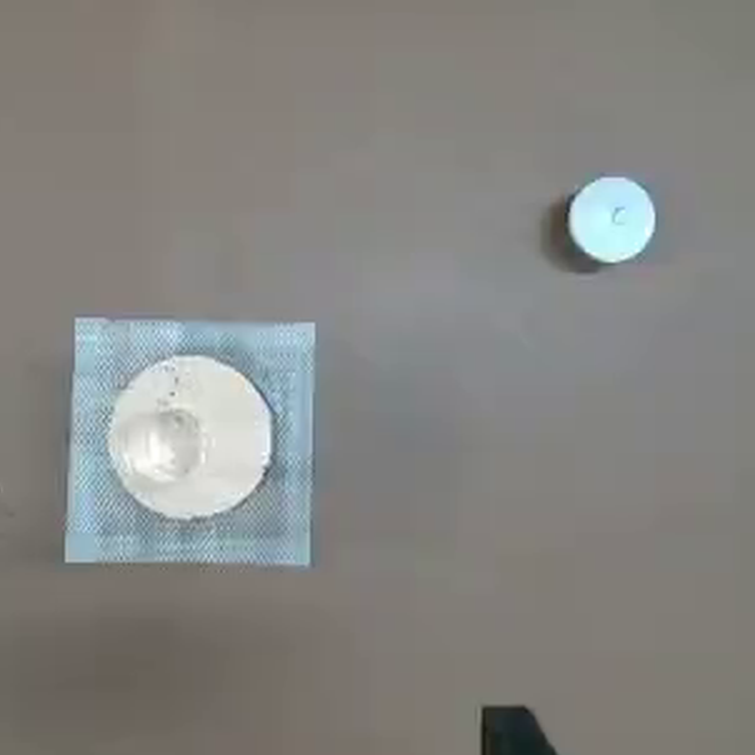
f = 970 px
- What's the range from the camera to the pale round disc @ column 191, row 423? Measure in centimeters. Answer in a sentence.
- I'd estimate 49.2 centimeters.
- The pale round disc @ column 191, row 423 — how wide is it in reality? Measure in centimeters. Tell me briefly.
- Somewhere near 8.3 centimeters.
